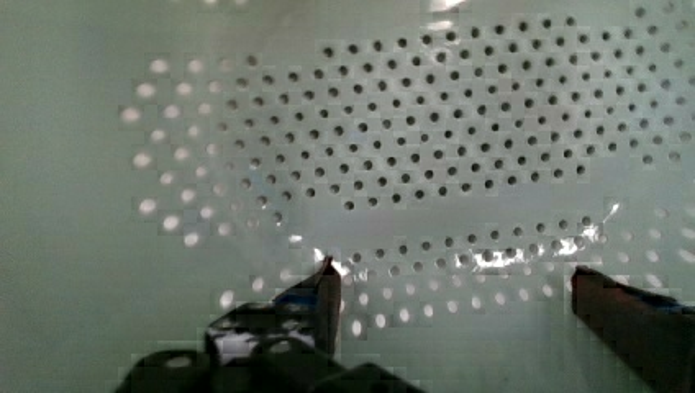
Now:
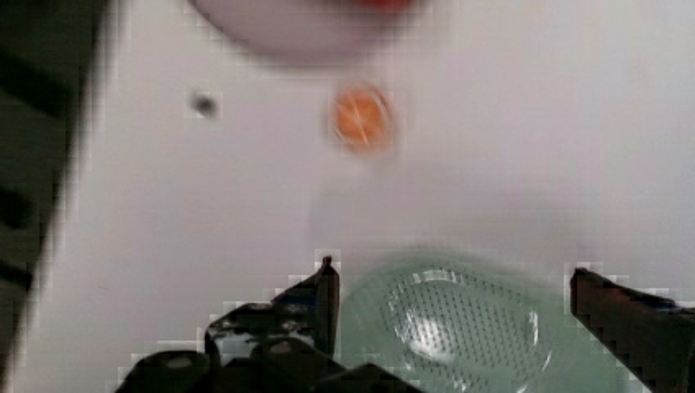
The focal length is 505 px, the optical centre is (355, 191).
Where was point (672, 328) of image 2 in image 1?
on the gripper
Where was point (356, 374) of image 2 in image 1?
on the gripper
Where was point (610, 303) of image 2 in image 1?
on the gripper
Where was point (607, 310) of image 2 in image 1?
on the gripper
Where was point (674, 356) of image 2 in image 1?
on the gripper
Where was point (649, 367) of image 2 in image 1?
on the gripper
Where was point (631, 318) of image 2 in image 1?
on the gripper
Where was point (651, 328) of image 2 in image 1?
on the gripper
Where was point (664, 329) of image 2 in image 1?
on the gripper
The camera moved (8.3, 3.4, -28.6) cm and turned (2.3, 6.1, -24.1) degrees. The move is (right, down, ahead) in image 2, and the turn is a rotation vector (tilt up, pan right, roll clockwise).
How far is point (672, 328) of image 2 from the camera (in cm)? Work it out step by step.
In image 1: it moves with the camera, so can't triangulate
Estimated depth ≈ 12.0 cm
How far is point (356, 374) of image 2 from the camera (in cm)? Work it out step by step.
In image 1: it moves with the camera, so can't triangulate
Estimated depth ≈ 8.6 cm
